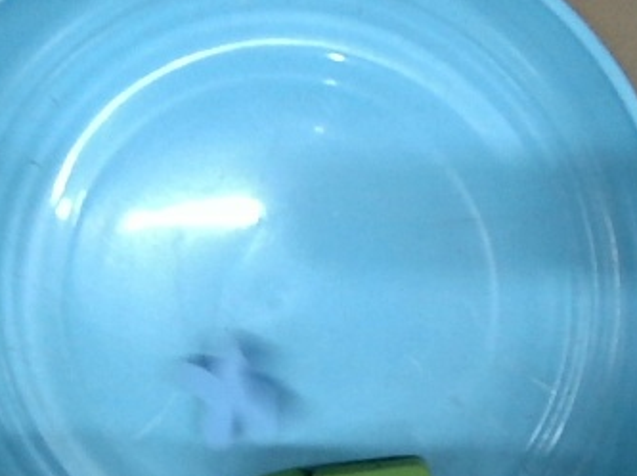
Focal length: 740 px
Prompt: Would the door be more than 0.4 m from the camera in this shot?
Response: I don't see a door.

